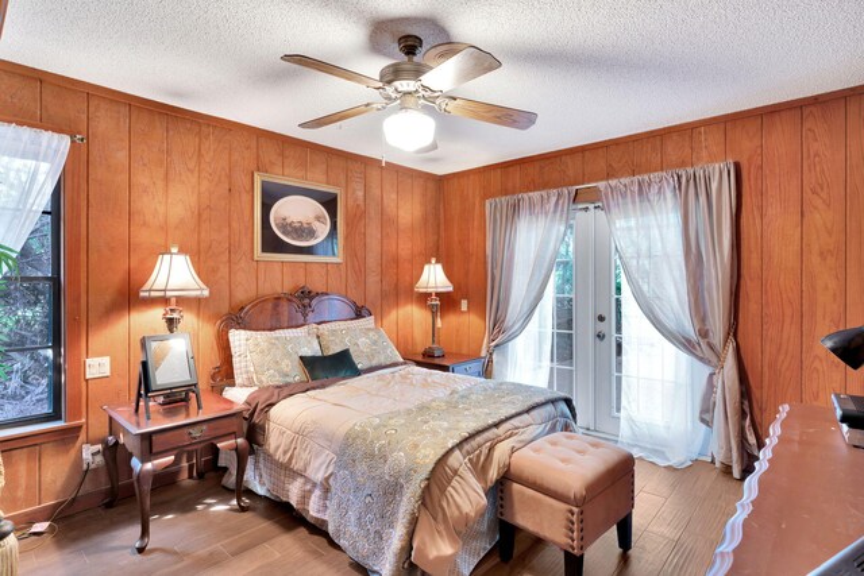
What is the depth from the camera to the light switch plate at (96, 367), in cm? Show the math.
Edges: (84, 367), (110, 367)
Real span across the line of sight ~ 15.8 cm
Span in the image = 110 - 84 = 26 px
Focal length ~ 460 px
Distance from the camera = focal length * real span / span in the image = 460 * 15.8 / 26 = 279.5 cm
